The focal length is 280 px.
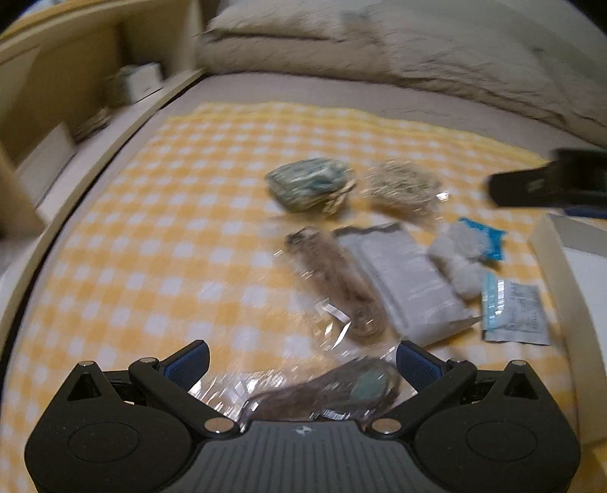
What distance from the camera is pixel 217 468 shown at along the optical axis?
0.05 meters

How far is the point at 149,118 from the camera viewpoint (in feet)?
1.45

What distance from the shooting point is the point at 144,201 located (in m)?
0.30

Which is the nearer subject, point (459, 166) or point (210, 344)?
point (210, 344)

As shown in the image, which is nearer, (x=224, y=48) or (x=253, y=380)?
(x=253, y=380)

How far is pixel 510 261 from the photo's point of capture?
0.873ft

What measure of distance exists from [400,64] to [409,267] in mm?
657

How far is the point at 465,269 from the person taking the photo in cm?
23.3

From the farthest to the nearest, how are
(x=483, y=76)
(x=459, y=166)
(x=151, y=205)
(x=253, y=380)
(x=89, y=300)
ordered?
(x=483, y=76) > (x=459, y=166) > (x=151, y=205) > (x=89, y=300) > (x=253, y=380)

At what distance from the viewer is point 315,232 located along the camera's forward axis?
0.27 meters

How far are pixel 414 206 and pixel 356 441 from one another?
283 mm

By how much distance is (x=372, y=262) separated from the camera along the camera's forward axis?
24.7 cm

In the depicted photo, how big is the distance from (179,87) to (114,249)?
0.52 m

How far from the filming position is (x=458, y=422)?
0.184 ft

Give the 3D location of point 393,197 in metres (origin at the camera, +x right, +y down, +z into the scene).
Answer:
(0.099, -0.087, 0.292)

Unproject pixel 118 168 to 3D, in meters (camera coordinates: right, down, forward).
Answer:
(-0.282, -0.166, 0.345)

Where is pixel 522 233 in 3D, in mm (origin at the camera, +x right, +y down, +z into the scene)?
(295, -58, 292)

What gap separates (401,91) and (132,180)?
645 mm

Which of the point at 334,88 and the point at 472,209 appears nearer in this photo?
the point at 472,209

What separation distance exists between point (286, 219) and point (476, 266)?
197mm

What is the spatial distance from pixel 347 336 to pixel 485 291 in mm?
141

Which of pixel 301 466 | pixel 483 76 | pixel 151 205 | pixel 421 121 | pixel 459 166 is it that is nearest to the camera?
pixel 301 466

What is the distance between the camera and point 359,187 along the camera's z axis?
0.33m
